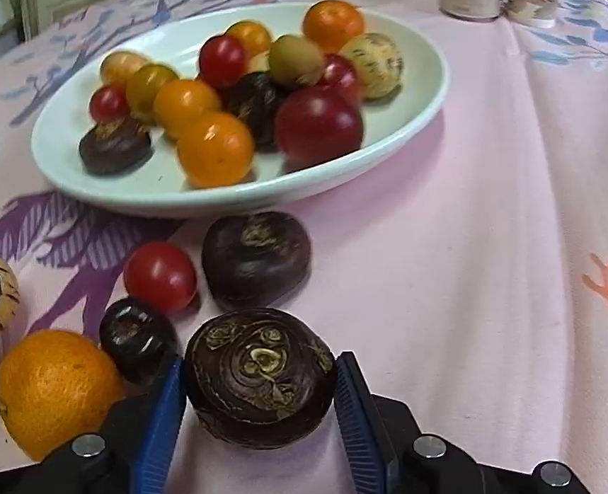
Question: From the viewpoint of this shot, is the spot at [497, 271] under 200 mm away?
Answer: yes

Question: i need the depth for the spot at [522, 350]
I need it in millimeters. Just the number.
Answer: 139

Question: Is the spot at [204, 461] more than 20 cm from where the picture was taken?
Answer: no

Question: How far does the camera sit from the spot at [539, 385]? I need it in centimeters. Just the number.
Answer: 12.8

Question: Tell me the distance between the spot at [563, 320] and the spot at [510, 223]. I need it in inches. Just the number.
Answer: 2.2

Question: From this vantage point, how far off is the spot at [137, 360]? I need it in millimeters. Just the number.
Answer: 131

